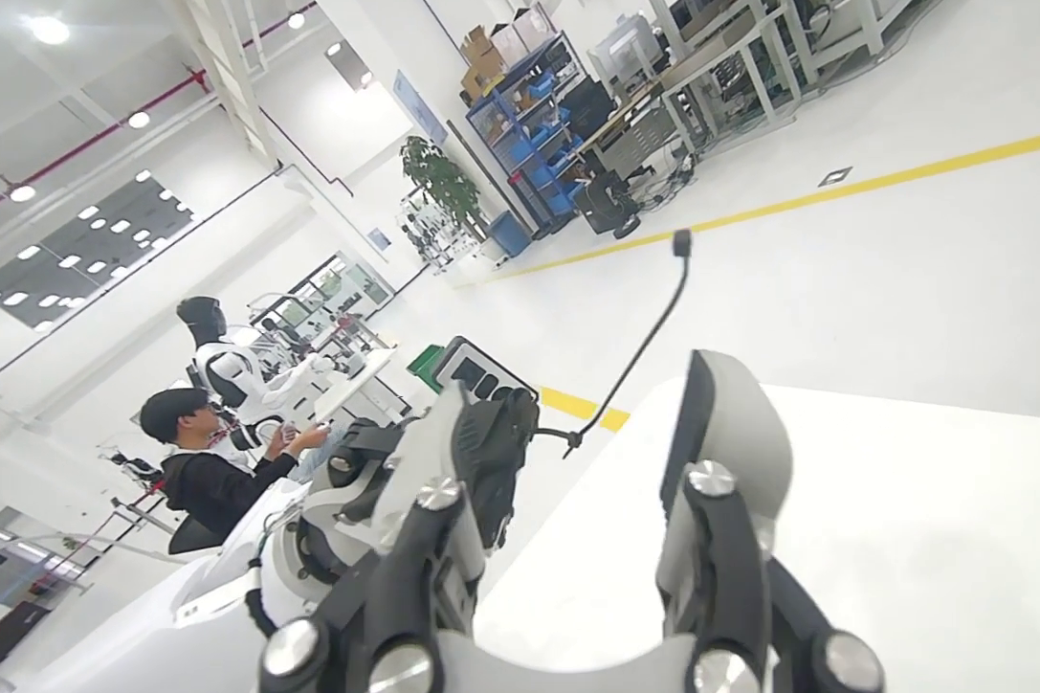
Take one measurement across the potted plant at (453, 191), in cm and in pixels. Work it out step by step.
Real size ≈ 121.7 cm
Endpoints: (404, 143), (482, 219)
Size in pixels = √((482 - 404)² + (219 - 143)²) = 109 px
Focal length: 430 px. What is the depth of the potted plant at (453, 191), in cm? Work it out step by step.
Depth = focal length × real size / size in pixels = 430 × 121.7 / 109 = 480.1 cm
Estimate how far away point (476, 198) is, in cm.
506.8
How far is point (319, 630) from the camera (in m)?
0.068
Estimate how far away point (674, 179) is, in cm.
354.8
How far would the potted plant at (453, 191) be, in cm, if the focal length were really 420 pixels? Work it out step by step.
Depth = focal length × real size / size in pixels = 420 × 121.7 / 109 = 468.9 cm
